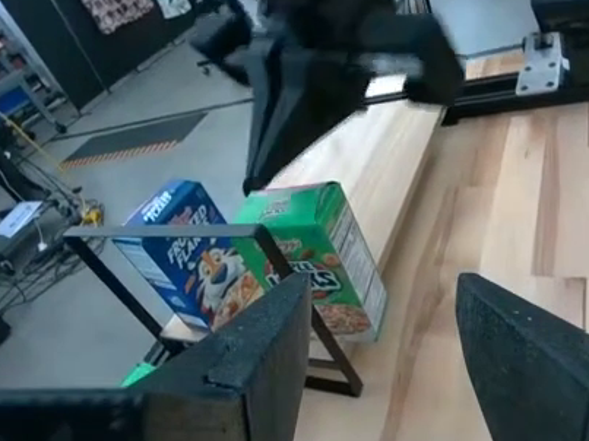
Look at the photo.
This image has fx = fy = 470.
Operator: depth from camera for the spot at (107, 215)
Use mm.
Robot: 3049 millimetres
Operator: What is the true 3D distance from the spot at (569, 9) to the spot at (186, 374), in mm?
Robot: 554 millimetres
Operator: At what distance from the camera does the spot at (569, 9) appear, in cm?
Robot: 46.1 centimetres
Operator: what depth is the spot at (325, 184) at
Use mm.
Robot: 302 millimetres
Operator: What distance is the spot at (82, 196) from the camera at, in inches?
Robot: 135.5 inches
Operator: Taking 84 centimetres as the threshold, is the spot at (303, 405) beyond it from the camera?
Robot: no
